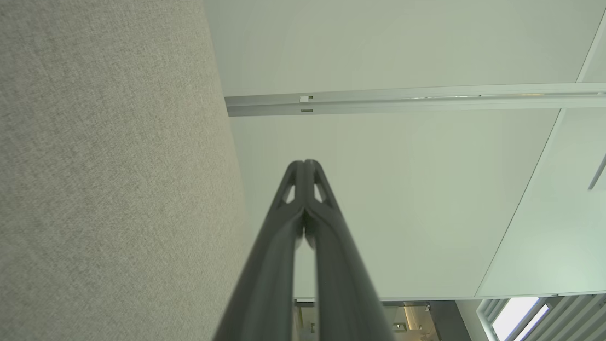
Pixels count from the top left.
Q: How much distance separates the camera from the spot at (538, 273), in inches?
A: 43.0 in
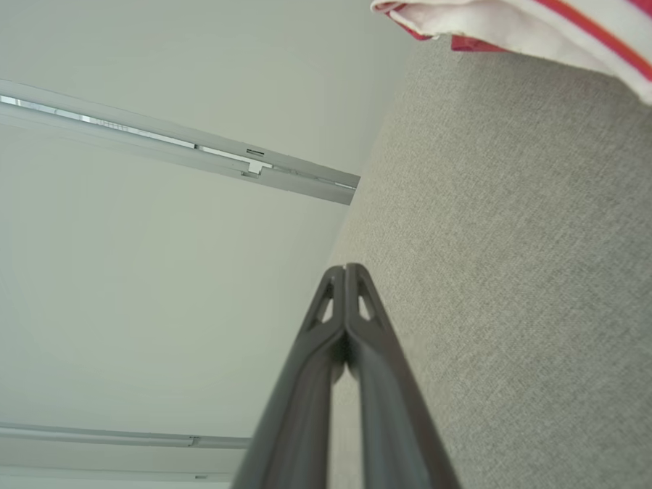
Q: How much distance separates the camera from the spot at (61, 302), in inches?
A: 30.5 in
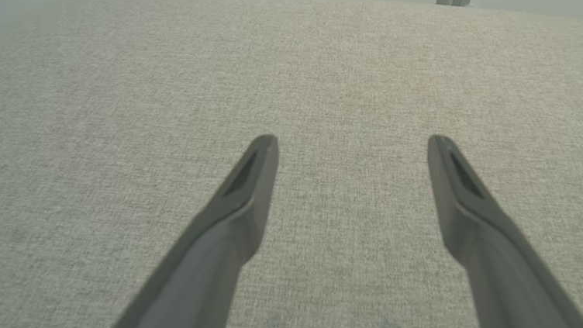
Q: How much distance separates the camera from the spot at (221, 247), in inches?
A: 3.0 in
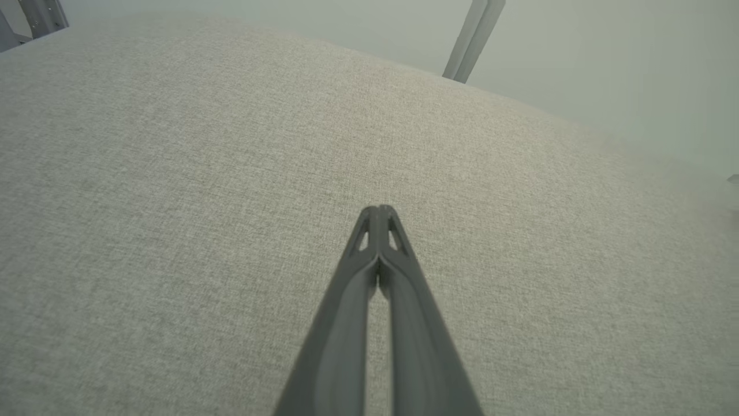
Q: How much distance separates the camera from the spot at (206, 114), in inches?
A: 8.2 in
